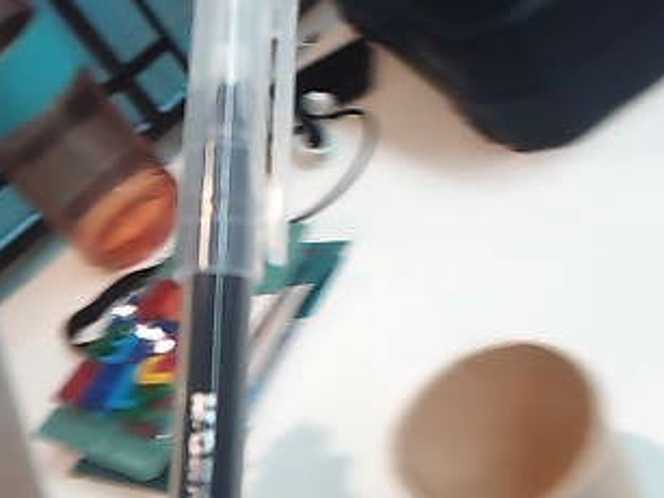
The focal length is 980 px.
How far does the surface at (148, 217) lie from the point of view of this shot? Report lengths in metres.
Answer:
about 0.751 m
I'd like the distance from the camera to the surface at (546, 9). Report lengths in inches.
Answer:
about 20.6 in
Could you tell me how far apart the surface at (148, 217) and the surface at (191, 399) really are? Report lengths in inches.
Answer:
about 26.1 in
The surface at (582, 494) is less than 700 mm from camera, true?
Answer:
yes
